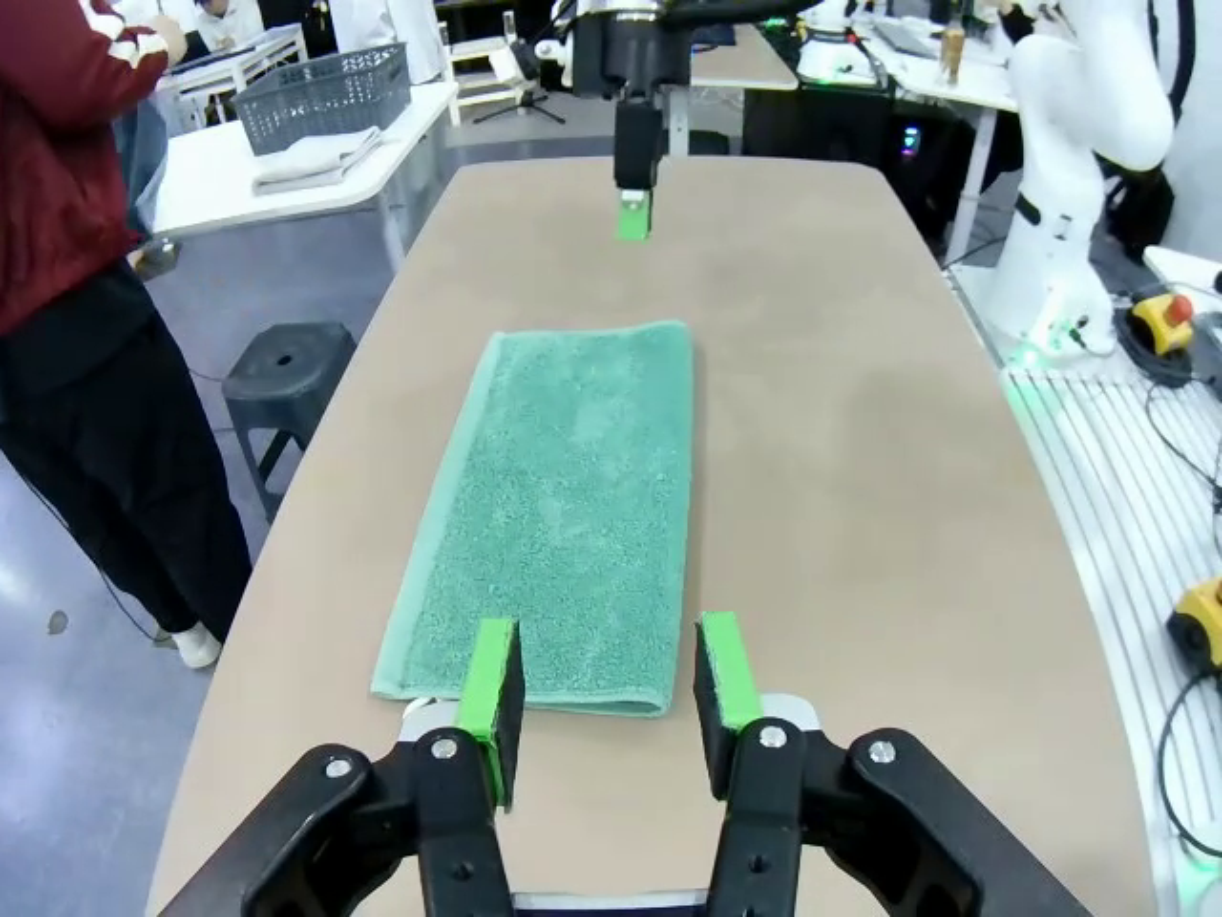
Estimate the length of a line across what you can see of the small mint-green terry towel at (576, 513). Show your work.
Actual span ≈ 18.4 cm
Endpoints: (429, 503), (686, 521)
Apparent span = √((686 - 429)² + (521 - 503)²) = 258 px
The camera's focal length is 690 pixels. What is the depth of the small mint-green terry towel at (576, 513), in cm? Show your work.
Depth = focal length · actual span / apparent span = 690 · 18.4 / 258 = 49.2 cm
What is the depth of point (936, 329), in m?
0.61
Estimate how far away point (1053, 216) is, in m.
0.68
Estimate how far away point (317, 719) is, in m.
0.38
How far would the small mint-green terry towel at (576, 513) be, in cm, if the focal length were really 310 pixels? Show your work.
Depth = focal length · actual span / apparent span = 310 · 18.4 / 258 = 22.1 cm
